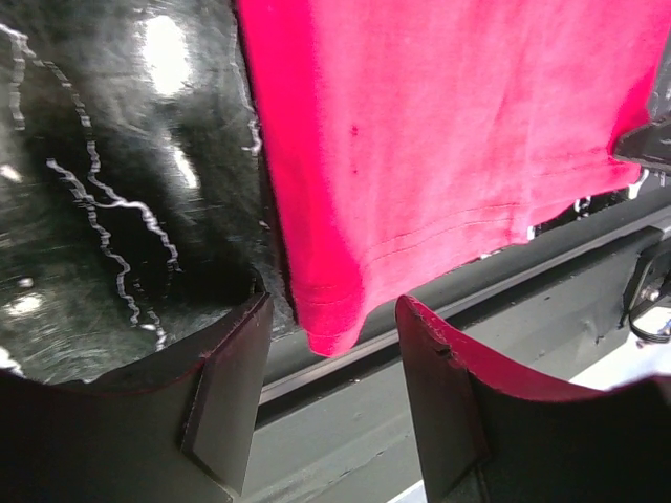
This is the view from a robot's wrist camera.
Looking through the camera, the point at <13, 246> is about 10.4 centimetres away.
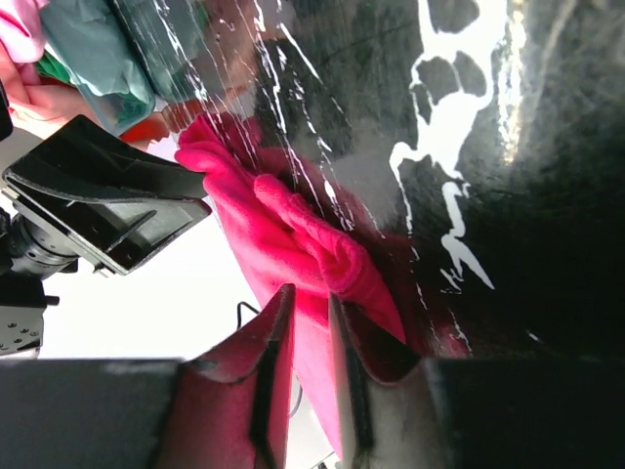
Looking through the camera, the point at <433, 234> is about 8.4 centimetres away.
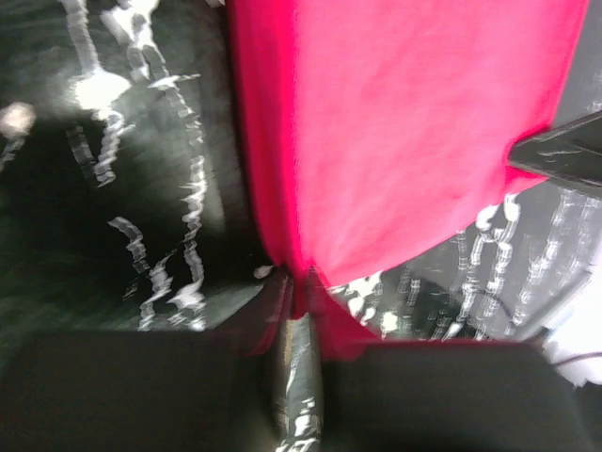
Looking through the camera, the point at <264, 24> is about 10.4 centimetres away.
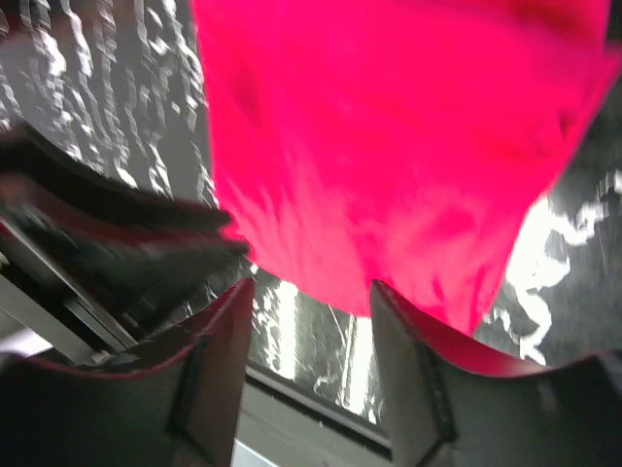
Looking through the camera, the point at <219, 216> is about 24.2 centimetres away.
